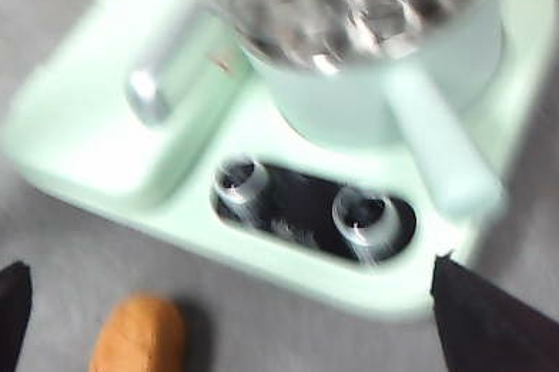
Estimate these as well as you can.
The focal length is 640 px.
**What lateral offset do the fingertips have to make up to be aligned with the potato, in centimetres?**
left: 5.6

**Along the line the hand is pointing, how far ahead of the fingertips does the potato lie, in centimetres?**
19.8

